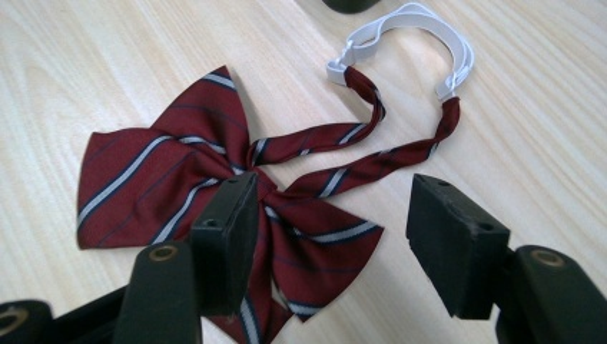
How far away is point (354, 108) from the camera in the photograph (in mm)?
170

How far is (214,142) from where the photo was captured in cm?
16.0

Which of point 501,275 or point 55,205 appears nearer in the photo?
point 501,275

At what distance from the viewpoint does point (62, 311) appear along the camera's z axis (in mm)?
151

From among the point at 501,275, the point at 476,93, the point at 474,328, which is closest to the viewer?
the point at 501,275

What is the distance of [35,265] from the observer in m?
0.16

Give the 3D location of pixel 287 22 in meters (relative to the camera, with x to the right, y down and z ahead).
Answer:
(-0.009, -0.087, 0.180)

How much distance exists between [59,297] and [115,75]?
0.12m

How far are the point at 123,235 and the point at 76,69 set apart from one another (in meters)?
0.10

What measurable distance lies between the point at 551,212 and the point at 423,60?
105mm

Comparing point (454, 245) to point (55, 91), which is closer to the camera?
point (454, 245)

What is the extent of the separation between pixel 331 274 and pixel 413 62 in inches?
4.88

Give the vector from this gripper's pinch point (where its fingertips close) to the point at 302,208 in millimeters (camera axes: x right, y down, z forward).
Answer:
(-9, 10, 32)

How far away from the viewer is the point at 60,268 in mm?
155

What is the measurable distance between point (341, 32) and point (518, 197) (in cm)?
13.1

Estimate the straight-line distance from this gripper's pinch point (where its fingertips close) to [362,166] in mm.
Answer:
52

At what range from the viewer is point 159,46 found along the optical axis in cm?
17.8

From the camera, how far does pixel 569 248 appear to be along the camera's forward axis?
0.16 m

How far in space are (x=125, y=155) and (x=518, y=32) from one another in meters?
0.23

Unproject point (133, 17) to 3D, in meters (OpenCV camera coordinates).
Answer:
(-0.099, -0.090, 0.182)

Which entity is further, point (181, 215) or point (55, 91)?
point (55, 91)

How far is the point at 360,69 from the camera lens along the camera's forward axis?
175 millimetres

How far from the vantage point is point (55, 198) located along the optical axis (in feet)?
0.53

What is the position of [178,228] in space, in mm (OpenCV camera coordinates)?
(-59, 27, 147)

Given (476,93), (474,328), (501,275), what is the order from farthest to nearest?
1. (476,93)
2. (474,328)
3. (501,275)

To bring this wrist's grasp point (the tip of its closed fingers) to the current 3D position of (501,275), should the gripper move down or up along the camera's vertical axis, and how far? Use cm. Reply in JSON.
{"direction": "down", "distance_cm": 1.7}

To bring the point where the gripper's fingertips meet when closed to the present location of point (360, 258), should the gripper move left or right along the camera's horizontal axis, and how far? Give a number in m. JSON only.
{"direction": "right", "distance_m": 0.018}
